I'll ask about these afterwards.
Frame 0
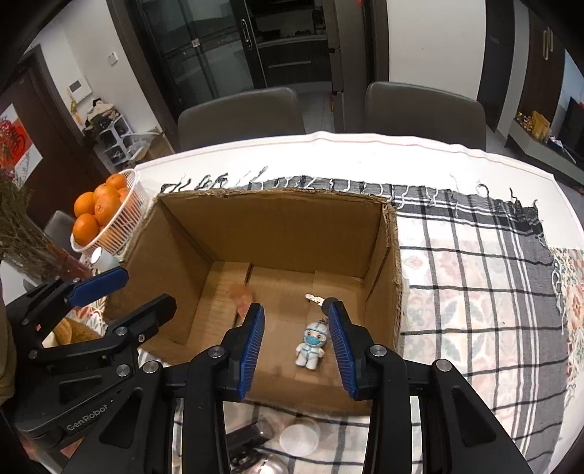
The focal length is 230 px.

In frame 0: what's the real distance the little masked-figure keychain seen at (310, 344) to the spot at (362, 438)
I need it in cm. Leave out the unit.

13.6

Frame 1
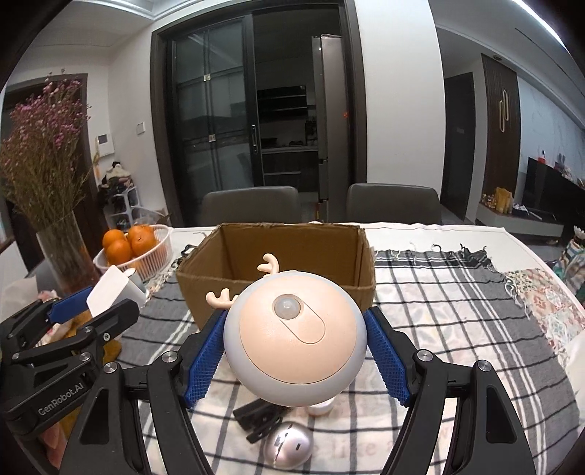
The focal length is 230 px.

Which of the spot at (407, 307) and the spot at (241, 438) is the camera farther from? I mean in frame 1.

spot at (407, 307)

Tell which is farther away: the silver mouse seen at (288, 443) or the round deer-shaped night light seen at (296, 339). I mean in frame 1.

silver mouse

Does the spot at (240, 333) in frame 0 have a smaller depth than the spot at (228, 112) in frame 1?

yes

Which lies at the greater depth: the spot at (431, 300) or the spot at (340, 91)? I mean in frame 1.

spot at (340, 91)

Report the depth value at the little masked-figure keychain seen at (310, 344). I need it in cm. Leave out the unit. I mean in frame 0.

22.3

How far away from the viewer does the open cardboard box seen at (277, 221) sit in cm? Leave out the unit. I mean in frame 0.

20.6

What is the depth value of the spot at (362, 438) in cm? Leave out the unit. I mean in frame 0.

18.0

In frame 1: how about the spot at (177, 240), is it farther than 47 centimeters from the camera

yes

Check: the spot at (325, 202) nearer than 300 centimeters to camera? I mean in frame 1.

yes

